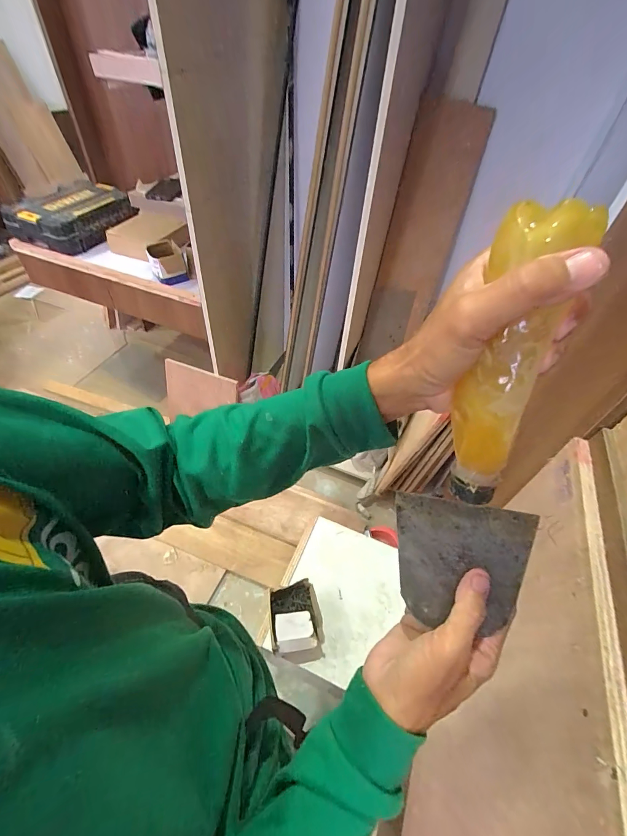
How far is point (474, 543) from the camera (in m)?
0.28
